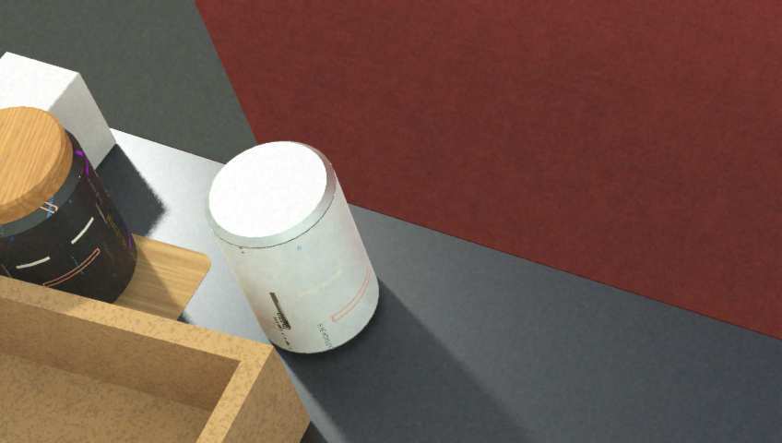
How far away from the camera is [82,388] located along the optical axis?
93.9 centimetres

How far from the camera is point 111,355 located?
90.2 cm

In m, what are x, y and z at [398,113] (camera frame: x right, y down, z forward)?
(0.007, -0.102, 1.500)

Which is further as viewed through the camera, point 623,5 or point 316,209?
point 623,5

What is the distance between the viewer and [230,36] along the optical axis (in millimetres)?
1548

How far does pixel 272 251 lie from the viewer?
33.08 inches

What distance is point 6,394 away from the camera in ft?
3.112

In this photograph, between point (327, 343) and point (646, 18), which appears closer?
point (327, 343)

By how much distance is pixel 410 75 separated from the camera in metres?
1.440

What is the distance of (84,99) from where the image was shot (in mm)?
1024

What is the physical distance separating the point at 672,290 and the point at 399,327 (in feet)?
2.084

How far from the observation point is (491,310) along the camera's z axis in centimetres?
91.0

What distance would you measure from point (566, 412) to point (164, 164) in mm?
336

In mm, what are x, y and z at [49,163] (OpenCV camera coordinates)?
(-193, -33, 897)

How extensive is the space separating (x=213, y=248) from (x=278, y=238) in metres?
0.160

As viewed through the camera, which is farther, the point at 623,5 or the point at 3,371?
the point at 623,5

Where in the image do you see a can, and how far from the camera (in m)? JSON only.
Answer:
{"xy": [293, 245], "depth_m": 0.840}

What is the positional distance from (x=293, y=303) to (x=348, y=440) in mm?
82
